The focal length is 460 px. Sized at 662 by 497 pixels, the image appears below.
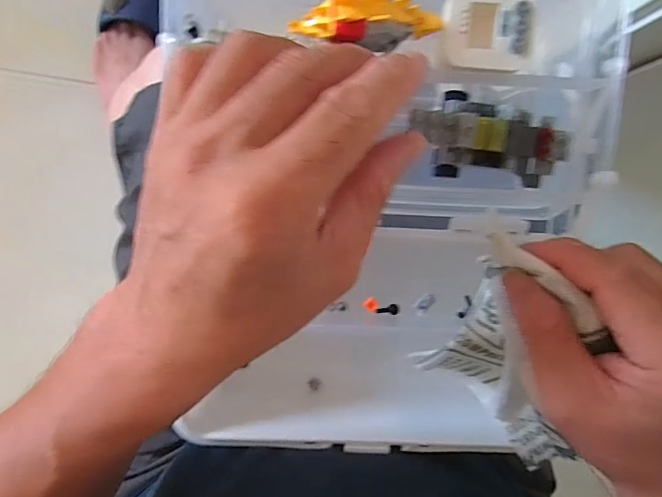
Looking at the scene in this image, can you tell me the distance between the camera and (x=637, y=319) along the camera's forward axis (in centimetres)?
19.5

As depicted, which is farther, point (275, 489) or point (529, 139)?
point (275, 489)

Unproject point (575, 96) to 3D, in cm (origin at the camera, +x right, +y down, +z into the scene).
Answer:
(13.0, -8.1, 23.7)

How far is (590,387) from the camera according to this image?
0.210 meters

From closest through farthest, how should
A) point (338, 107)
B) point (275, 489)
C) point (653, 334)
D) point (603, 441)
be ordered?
point (338, 107) → point (653, 334) → point (603, 441) → point (275, 489)

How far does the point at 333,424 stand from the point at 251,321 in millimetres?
196

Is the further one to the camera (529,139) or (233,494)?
(233,494)

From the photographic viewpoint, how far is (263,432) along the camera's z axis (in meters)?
0.325

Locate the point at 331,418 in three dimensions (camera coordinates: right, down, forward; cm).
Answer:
(0.0, 12.8, 34.6)

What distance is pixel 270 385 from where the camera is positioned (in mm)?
378

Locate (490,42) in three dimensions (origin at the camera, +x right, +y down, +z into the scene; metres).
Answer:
(0.080, -0.103, 0.223)

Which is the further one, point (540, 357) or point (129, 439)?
point (540, 357)

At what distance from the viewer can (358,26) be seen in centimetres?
21.3

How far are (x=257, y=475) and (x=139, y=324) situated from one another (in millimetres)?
157

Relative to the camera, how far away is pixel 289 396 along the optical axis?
0.378 meters

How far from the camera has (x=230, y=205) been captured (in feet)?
0.461

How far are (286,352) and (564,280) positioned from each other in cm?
23.8

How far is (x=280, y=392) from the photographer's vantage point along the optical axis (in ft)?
1.240

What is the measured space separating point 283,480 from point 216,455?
0.193 feet

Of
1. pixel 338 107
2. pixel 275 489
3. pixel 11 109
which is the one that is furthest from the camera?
pixel 11 109

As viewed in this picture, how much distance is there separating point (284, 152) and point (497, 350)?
0.199 m

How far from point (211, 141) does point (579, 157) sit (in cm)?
19.9

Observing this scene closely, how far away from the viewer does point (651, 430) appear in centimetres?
19.9
